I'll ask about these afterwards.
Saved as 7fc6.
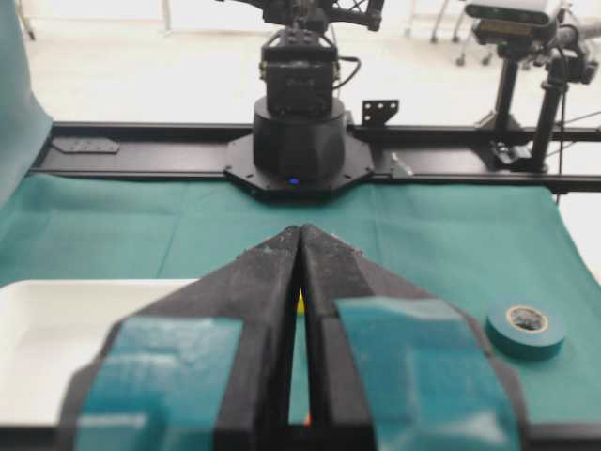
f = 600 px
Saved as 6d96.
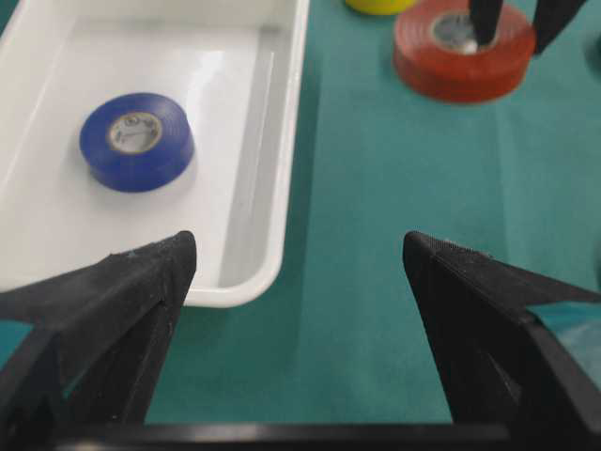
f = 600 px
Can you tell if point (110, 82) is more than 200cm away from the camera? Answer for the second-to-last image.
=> yes
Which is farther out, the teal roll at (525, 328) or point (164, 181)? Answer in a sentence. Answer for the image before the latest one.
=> In terms of distance to the camera, between the teal roll at (525, 328) and point (164, 181) the larger belongs to point (164, 181).
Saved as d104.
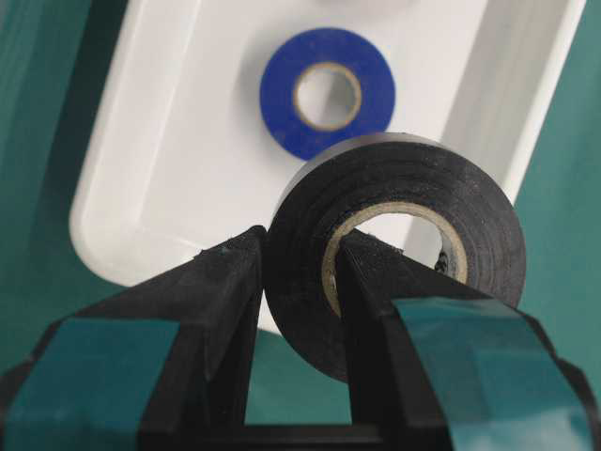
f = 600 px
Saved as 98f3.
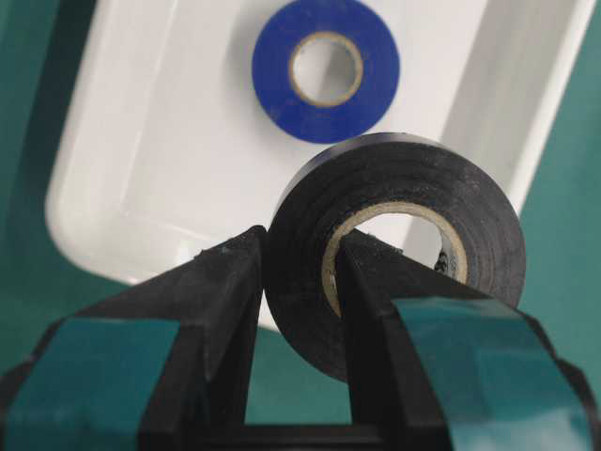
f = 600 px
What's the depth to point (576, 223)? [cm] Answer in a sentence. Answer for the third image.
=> The distance between the lens and point (576, 223) is 35cm.
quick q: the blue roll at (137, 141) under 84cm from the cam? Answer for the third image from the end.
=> yes
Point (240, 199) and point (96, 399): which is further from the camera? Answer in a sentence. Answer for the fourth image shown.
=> Between point (240, 199) and point (96, 399), the more distant from the lens is point (240, 199).
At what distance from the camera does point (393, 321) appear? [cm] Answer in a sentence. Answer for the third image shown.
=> Along the camera's viewing axis, point (393, 321) is 10cm out.
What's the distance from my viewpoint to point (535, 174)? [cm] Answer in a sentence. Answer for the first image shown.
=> The depth at point (535, 174) is 84cm.
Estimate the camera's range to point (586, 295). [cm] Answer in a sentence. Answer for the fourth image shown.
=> The depth of point (586, 295) is 34cm.
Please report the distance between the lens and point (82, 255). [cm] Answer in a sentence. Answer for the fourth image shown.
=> From where the picture was taken, point (82, 255) is about 30cm away.
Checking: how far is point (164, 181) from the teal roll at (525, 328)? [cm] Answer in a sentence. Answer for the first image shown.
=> The distance separating point (164, 181) and the teal roll at (525, 328) is roughly 76cm.
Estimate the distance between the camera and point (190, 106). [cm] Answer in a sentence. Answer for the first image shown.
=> Point (190, 106) has a depth from the camera of 304cm.
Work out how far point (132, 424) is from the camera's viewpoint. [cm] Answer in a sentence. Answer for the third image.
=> The distance from the camera to point (132, 424) is 7cm.
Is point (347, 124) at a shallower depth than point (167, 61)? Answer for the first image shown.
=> yes
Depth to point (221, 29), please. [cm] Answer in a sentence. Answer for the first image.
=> The camera's distance to point (221, 29) comes out to 416cm.
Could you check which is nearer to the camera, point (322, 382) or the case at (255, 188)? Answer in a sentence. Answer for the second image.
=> For point (322, 382) versus the case at (255, 188), closer to the camera is point (322, 382).
